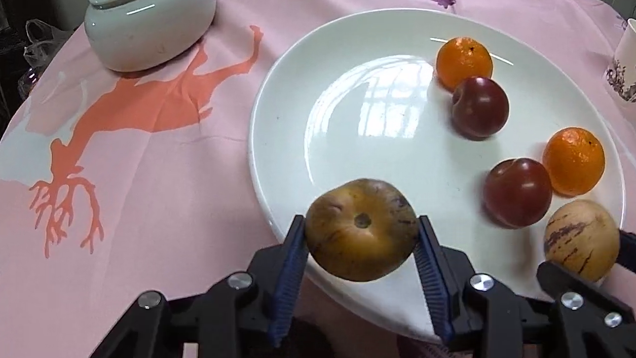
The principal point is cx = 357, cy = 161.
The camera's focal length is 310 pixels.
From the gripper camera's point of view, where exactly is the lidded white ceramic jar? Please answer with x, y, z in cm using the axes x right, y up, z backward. (-16.8, 10.7, -19.3)
